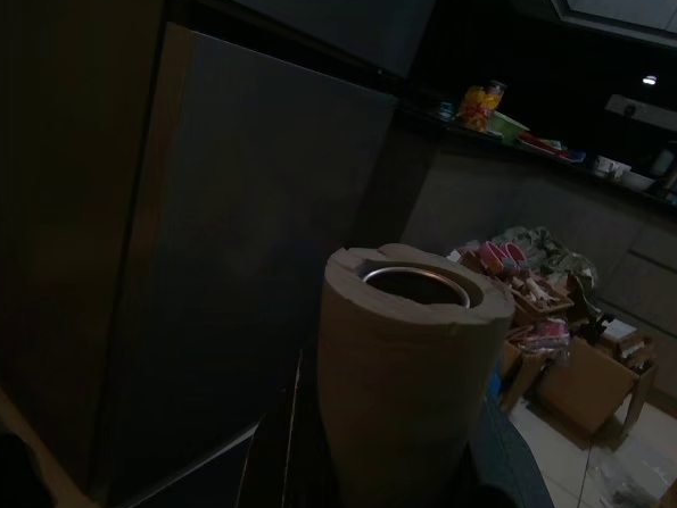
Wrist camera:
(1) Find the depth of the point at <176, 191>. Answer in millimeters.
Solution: 553 mm
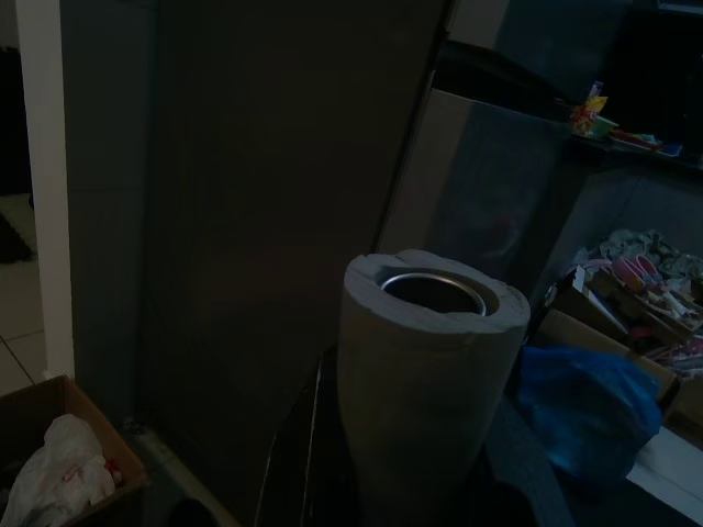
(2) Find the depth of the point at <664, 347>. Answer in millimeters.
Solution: 1194 mm
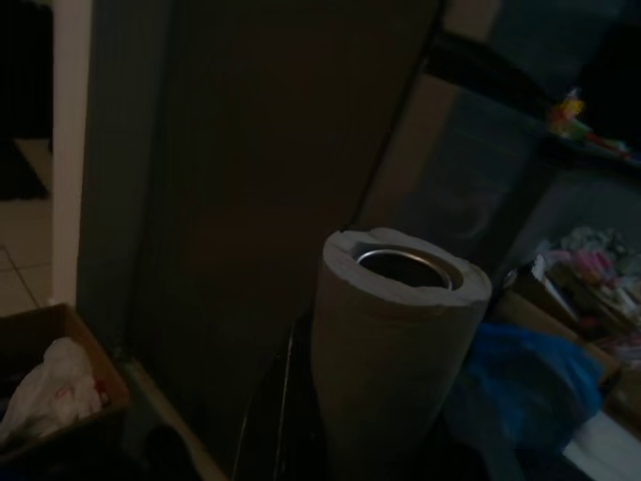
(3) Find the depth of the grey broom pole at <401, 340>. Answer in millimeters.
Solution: 58 mm
